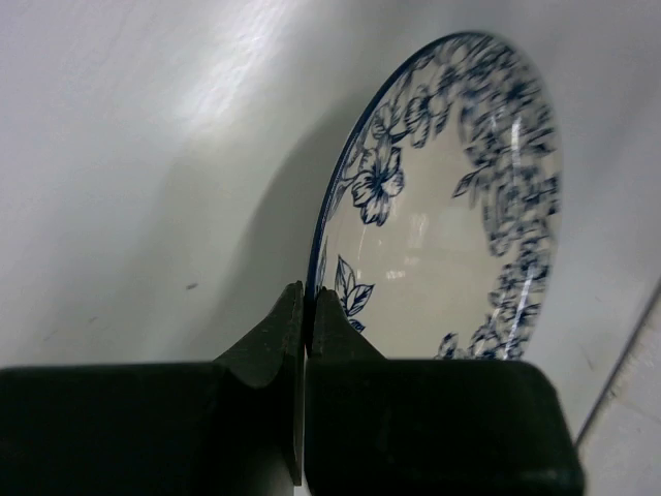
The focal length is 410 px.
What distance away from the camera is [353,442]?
1.19 inches

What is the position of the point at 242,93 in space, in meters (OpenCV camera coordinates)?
(-0.043, -0.072, 0.188)

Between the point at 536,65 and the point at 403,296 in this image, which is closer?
the point at 403,296

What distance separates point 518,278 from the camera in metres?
0.256

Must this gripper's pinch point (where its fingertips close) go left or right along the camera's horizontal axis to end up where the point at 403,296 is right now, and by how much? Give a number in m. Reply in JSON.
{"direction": "right", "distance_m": 0.043}

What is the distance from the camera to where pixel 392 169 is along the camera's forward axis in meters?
0.183

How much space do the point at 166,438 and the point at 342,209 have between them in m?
0.138

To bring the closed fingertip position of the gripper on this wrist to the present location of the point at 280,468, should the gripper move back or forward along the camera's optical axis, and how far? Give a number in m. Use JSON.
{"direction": "back", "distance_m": 0.080}

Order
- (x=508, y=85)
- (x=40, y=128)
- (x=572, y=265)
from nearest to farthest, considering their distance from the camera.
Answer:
1. (x=40, y=128)
2. (x=508, y=85)
3. (x=572, y=265)

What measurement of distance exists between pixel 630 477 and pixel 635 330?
5.70 inches

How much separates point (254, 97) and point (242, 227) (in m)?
0.062

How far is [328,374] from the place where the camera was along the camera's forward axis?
35 mm

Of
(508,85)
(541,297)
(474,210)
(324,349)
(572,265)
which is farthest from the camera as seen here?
(572,265)

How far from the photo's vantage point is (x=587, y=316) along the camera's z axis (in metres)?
0.311

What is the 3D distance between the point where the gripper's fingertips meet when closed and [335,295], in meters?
0.014

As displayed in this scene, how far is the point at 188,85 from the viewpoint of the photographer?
17.9 cm

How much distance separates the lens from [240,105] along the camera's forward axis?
188mm

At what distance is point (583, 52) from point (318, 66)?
185 mm

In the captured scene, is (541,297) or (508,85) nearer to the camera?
(508,85)

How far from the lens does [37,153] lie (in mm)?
161

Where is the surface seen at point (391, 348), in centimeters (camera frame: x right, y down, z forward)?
(3.1, 5.3, 21.6)

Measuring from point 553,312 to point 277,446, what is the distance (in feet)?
0.950

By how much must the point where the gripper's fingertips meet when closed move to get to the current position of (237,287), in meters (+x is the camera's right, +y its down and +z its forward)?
(-0.042, 0.001, 0.055)

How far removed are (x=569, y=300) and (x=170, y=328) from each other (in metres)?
0.275

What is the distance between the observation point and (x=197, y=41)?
0.177 meters

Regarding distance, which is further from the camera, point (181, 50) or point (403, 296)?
point (403, 296)

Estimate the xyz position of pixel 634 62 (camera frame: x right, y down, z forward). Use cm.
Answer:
(21.0, -13.0, 28.0)
